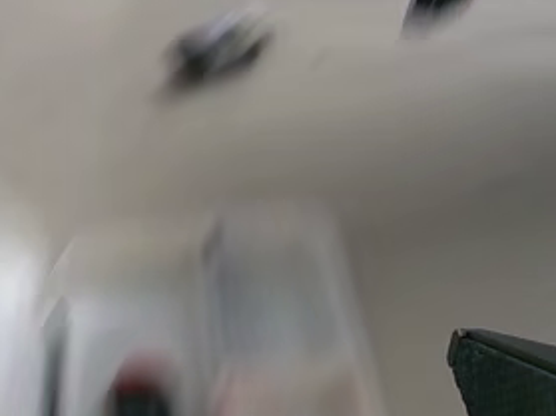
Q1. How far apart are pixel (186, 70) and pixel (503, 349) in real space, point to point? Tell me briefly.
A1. About 27.5 cm apart.

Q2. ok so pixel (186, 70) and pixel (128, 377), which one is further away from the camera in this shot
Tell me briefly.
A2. It's pixel (186, 70).

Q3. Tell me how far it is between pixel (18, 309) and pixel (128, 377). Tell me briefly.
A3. They're about 4.9 cm apart.

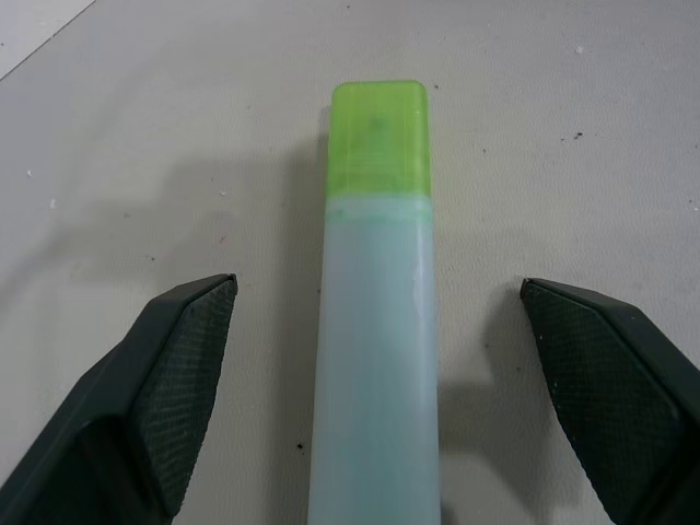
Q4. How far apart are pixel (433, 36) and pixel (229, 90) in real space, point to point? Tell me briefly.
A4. About 6.5 cm apart.

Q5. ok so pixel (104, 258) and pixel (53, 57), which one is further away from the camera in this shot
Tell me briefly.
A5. It's pixel (53, 57).

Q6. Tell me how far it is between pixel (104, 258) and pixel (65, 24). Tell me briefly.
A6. They're about 9.9 cm apart.

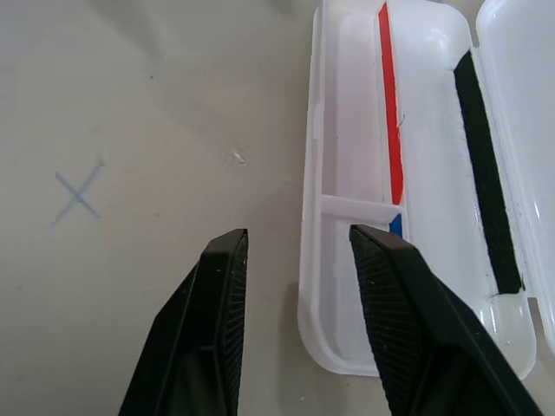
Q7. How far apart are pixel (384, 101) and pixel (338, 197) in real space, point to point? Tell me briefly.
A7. About 6.5 cm apart.

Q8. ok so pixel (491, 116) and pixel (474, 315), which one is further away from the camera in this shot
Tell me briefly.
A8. It's pixel (491, 116).

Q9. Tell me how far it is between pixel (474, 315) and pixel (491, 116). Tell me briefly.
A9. They're about 13.8 cm apart.

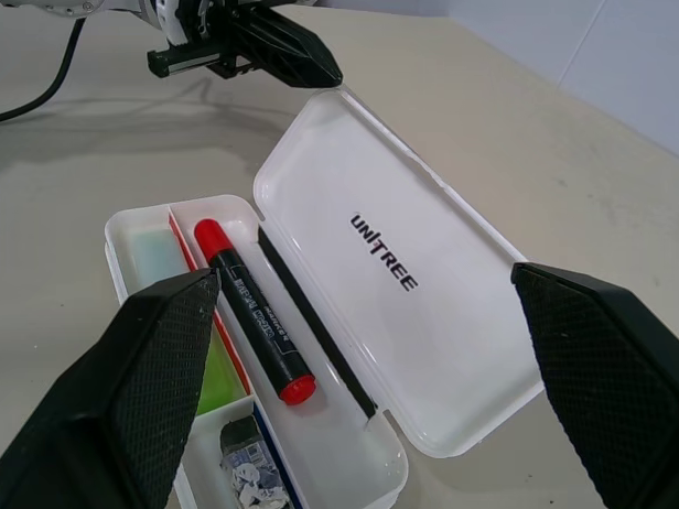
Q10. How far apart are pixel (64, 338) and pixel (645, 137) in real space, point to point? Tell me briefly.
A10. About 68.2 cm apart.

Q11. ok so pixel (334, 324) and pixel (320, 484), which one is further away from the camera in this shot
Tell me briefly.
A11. It's pixel (334, 324).

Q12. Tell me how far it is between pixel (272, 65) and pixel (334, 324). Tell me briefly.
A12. They're about 15.9 cm apart.

